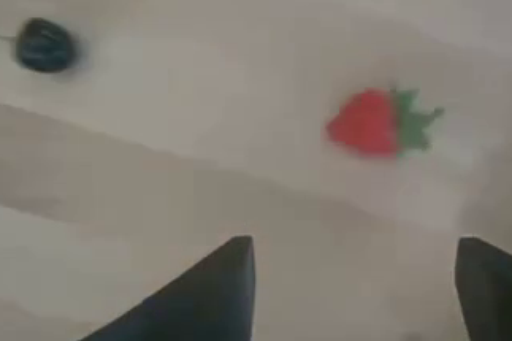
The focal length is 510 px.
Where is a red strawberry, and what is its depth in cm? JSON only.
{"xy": [376, 124], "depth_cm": 26.0}
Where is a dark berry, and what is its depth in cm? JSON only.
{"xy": [46, 45], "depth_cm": 23.4}
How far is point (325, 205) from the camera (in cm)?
26.1
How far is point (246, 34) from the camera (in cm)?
25.5
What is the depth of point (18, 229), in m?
0.247
